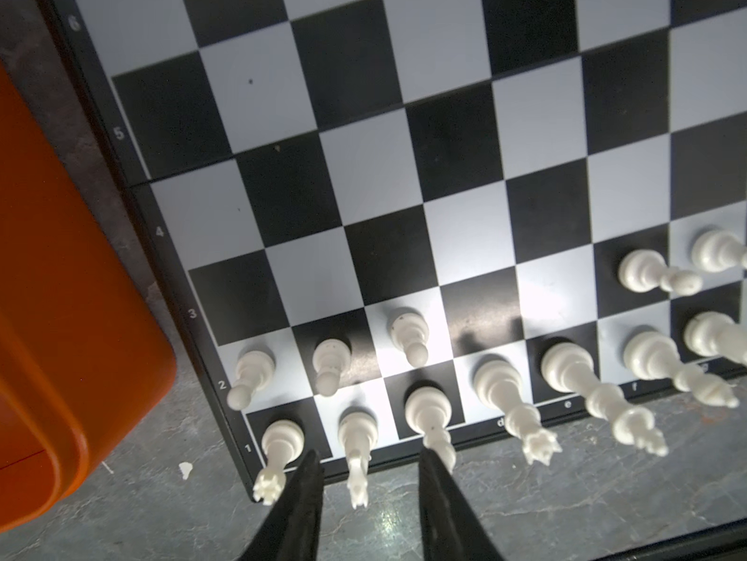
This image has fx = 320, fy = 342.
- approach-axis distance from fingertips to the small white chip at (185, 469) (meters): 0.048
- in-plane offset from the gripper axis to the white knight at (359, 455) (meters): left by 0.004 / down by 0.021
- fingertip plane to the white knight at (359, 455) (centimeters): 1.9
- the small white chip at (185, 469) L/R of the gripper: left
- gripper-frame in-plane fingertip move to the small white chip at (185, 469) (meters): left by 0.097 / down by 0.069
